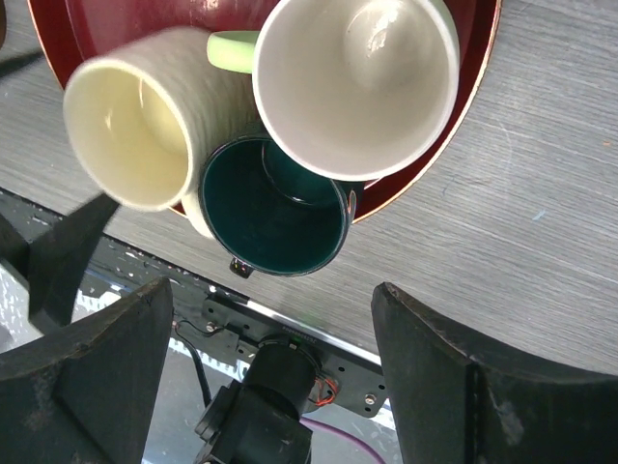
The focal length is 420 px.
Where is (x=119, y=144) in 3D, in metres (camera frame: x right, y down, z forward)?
(-0.122, -0.056, 0.260)

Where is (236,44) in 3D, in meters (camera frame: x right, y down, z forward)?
(-0.033, -0.083, 0.184)

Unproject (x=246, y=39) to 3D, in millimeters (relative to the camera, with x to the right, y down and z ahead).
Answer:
(-29, -89, 191)

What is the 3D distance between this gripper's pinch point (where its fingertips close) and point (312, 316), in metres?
0.25

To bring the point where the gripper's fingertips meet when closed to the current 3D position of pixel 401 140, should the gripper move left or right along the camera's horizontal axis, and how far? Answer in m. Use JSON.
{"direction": "right", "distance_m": 0.054}

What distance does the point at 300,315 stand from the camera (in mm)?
394

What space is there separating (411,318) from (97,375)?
7.5cm

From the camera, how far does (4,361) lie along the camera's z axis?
0.07 meters

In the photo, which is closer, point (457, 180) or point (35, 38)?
point (457, 180)

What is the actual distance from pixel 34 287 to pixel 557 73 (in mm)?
313

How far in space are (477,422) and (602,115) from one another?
23.2 centimetres

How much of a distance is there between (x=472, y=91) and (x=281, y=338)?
271 millimetres

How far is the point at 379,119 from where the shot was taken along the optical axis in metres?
0.22

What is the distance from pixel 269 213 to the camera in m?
0.29

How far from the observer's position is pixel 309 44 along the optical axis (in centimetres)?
19.6

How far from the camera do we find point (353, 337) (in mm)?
388

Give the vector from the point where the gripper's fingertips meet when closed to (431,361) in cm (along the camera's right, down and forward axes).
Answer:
(4.1, 0.9, -5.3)

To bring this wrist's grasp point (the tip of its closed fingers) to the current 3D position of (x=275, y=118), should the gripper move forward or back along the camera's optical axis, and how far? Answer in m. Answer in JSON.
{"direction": "forward", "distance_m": 0.035}

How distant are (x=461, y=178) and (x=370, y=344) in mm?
178

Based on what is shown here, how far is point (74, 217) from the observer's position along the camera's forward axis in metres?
0.27

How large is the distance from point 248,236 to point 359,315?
0.15 metres

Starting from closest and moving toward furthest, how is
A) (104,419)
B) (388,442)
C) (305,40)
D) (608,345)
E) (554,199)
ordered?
(104,419), (305,40), (554,199), (608,345), (388,442)

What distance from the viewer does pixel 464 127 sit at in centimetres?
26.4

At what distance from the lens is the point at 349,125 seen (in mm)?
211

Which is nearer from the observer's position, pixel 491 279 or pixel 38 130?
pixel 491 279

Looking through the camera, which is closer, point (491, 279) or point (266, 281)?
point (491, 279)

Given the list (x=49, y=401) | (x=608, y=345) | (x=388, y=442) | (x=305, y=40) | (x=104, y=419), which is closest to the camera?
(x=49, y=401)
